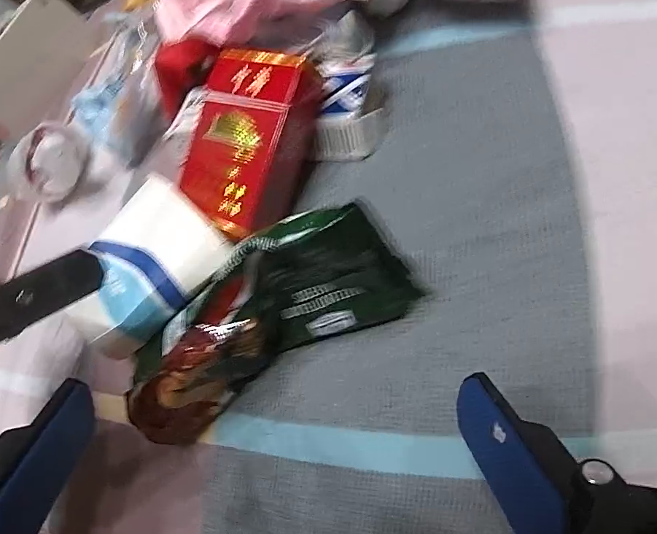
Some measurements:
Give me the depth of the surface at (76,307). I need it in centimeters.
20.0

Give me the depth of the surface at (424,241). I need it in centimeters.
18.4

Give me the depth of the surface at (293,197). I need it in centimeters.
22.5

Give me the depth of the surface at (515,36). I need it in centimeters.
20.3

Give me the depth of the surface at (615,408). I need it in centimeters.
12.7

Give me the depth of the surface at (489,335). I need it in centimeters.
15.8

